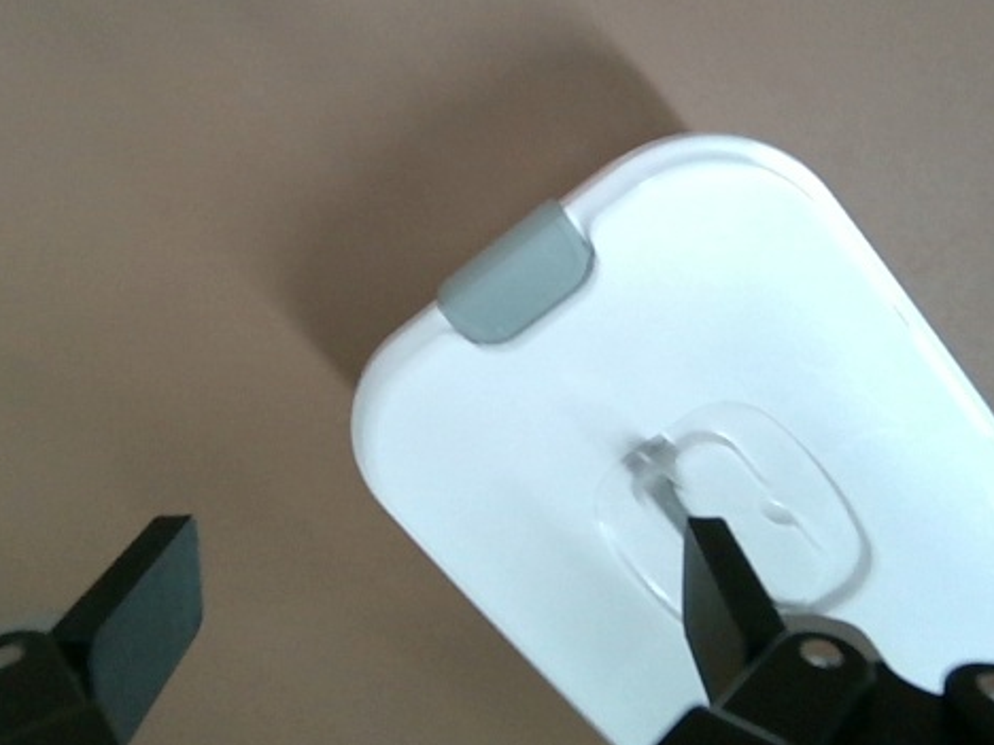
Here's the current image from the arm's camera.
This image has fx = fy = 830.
how far the grey clip located at (517, 274) from gripper fingers
Around 18.2 cm
how far the closed white lid located at (742, 378) from gripper fingers
Around 22.2 cm
